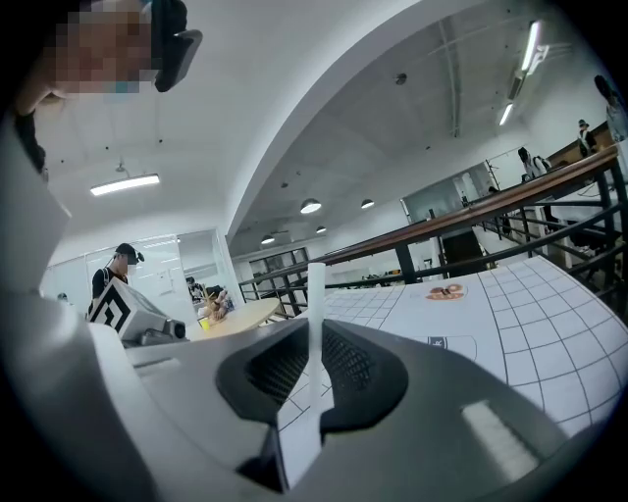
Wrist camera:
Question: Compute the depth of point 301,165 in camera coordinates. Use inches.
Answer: Point 301,165 sits about 142.4 in away.

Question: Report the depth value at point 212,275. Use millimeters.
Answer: Close to 3062 mm.

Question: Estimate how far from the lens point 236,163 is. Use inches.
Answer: Close to 79.6 in.

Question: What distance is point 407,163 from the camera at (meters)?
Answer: The depth is 4.218 m.

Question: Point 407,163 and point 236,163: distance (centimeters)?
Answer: Straight line: 519.6 cm.

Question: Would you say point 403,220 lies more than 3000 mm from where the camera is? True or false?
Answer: True

